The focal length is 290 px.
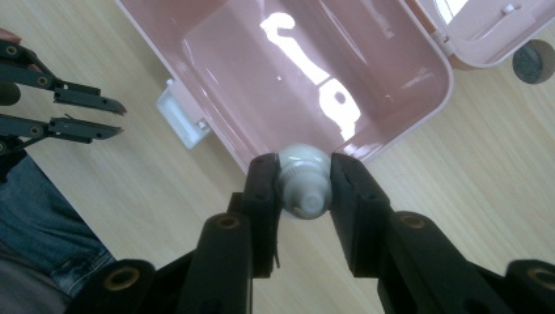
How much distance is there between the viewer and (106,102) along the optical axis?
0.208 metres

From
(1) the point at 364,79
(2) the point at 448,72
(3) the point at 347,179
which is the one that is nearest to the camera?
(3) the point at 347,179

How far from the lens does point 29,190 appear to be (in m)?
0.372

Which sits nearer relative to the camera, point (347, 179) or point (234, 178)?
point (347, 179)

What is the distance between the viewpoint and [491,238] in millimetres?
326

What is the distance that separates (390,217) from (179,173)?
0.954 ft

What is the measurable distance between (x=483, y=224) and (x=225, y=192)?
0.299 meters

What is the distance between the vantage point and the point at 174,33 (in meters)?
0.299

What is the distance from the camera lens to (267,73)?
1.037ft

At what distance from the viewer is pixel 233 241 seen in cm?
6.3

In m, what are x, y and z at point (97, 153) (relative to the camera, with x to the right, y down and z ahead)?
(-0.206, -0.004, 0.325)

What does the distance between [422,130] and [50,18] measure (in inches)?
17.20

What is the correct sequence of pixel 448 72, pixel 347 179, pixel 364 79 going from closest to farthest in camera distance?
1. pixel 347 179
2. pixel 448 72
3. pixel 364 79

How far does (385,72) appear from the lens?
0.888ft

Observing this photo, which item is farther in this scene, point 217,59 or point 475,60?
point 217,59

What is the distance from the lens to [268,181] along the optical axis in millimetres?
85

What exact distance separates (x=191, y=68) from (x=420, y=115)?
236 millimetres

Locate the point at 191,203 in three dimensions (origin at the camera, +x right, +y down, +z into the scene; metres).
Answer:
(-0.098, 0.054, 0.327)

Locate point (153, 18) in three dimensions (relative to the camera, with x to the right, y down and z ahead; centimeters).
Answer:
(-11.0, -12.3, 25.3)

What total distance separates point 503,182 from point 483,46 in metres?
0.186

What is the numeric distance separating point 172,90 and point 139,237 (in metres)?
0.213

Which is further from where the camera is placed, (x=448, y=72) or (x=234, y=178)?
(x=234, y=178)

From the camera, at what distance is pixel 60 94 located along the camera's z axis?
0.193 m
